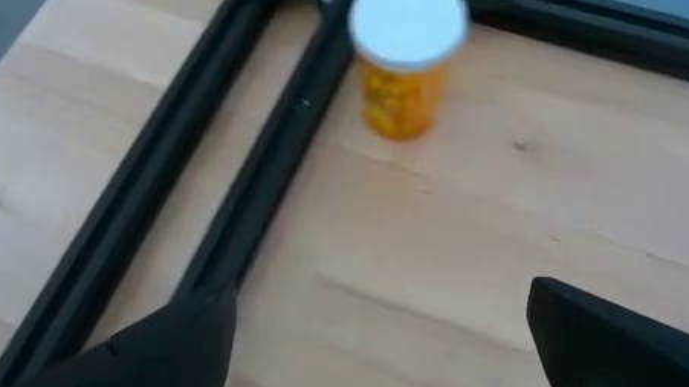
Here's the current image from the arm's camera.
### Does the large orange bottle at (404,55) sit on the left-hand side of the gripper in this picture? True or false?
False

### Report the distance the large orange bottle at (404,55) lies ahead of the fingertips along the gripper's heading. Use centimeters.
10.8

